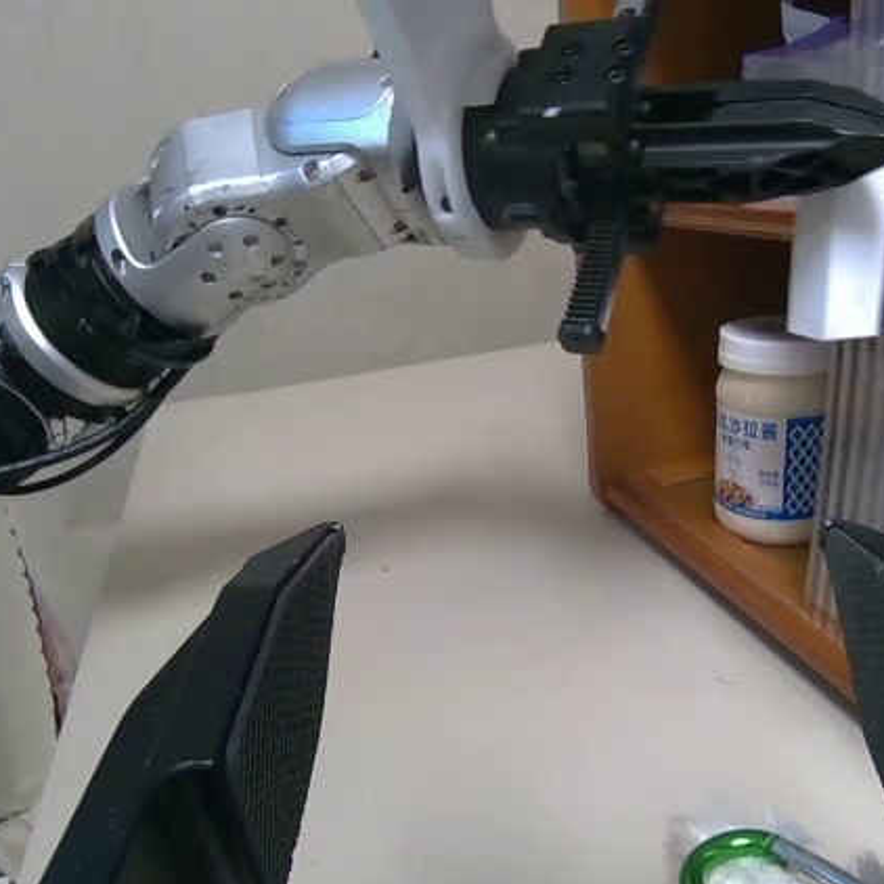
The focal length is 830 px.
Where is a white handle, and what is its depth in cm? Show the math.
Pixel: (843, 256)
Opposite edges: (832, 339), (847, 185)
Apparent size = √((847 - 832)² + (339 - 185)²) = 155 px
Actual size ≈ 4.1 cm
Distance = focal length × actual size / apparent size = 830 × 4.1 / 155 = 22.0 cm
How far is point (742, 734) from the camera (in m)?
0.283
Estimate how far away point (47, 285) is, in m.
0.301
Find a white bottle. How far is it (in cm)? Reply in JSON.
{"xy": [774, 459], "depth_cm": 33.6}
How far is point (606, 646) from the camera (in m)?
0.340
